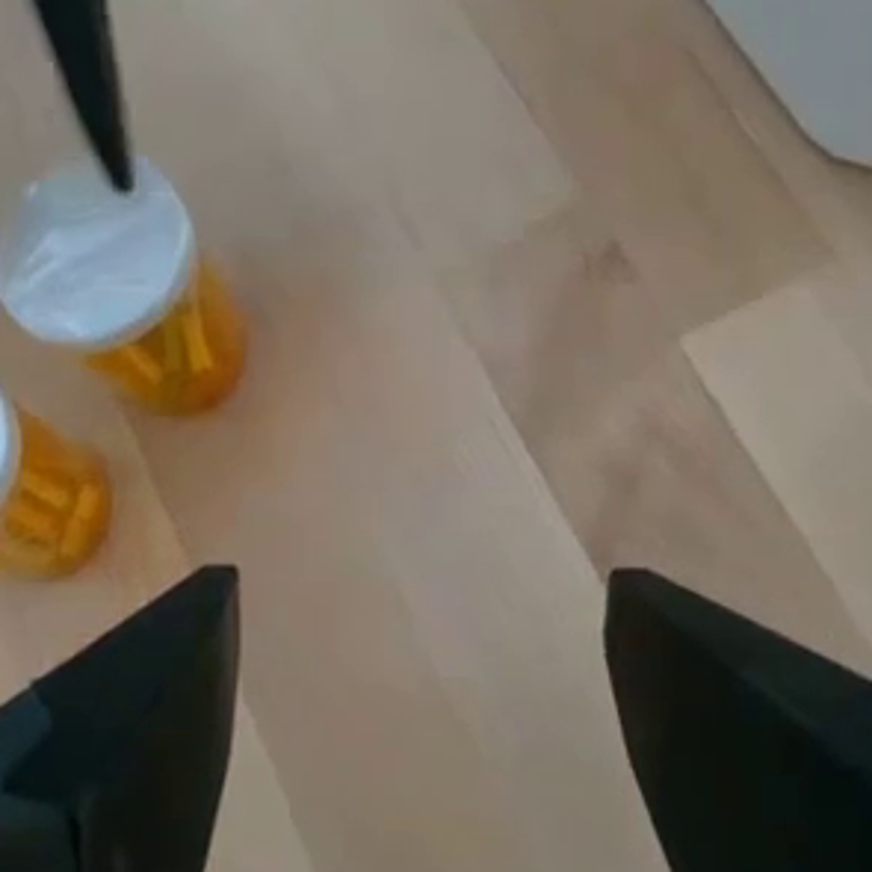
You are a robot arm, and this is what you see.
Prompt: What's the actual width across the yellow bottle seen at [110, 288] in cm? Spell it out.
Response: four centimetres

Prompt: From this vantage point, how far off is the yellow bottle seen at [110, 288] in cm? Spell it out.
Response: twenty-one centimetres

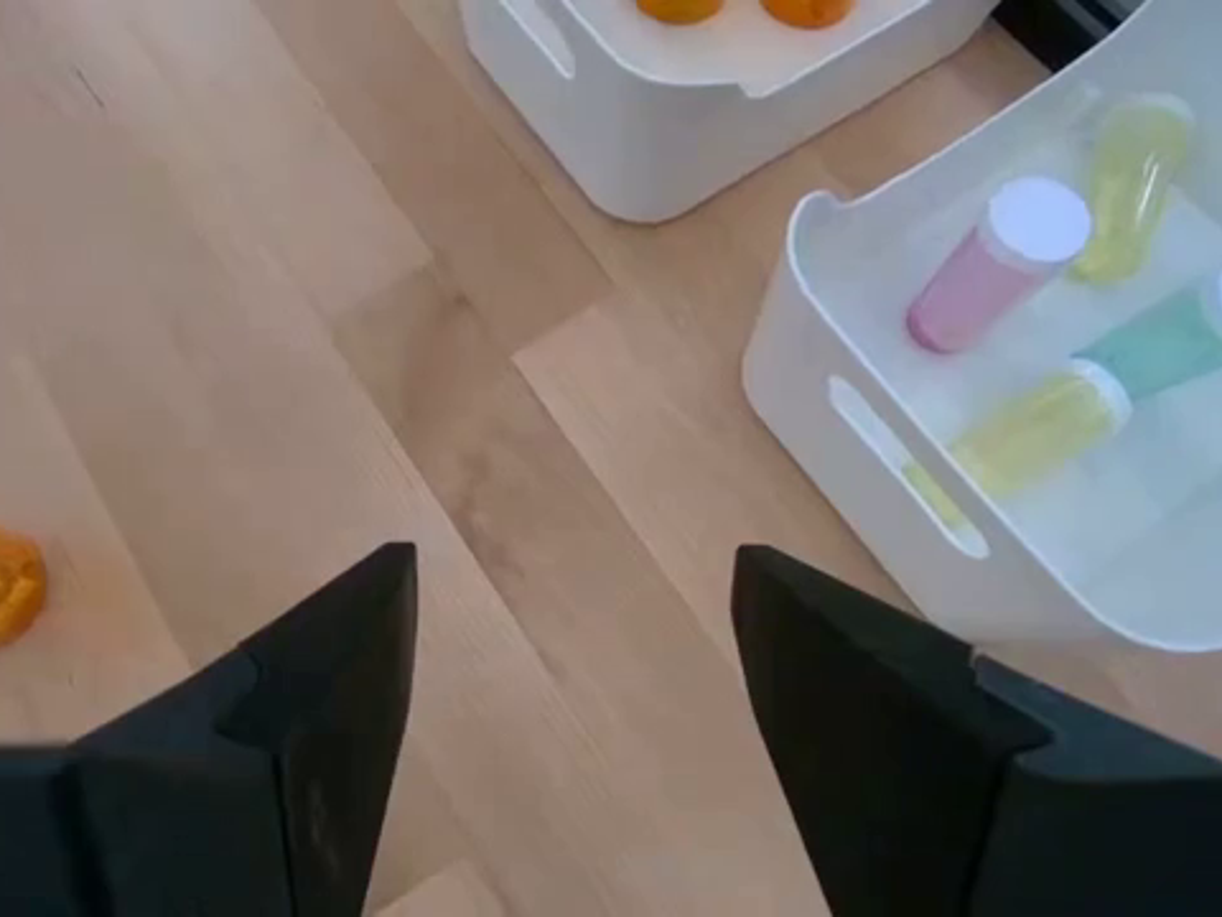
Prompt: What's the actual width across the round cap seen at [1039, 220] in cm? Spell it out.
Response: three centimetres

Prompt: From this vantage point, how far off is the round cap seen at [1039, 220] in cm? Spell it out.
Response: twenty-three centimetres

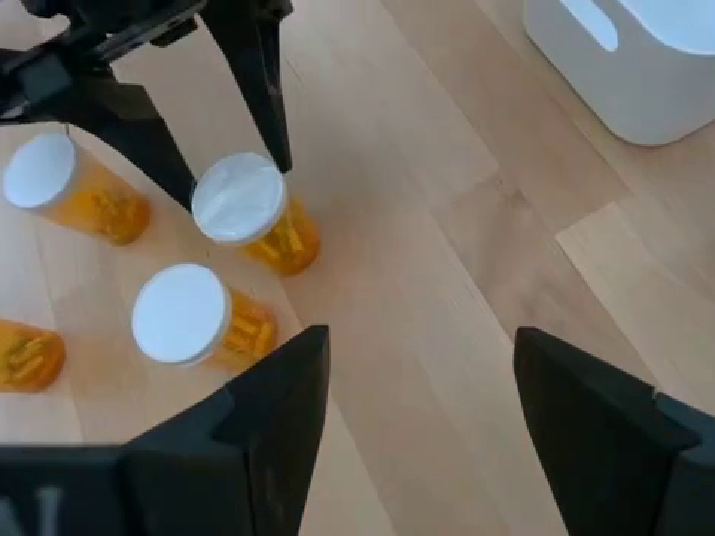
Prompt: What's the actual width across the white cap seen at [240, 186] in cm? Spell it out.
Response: four centimetres

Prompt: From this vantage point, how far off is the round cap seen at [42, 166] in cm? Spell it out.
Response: twenty-six centimetres

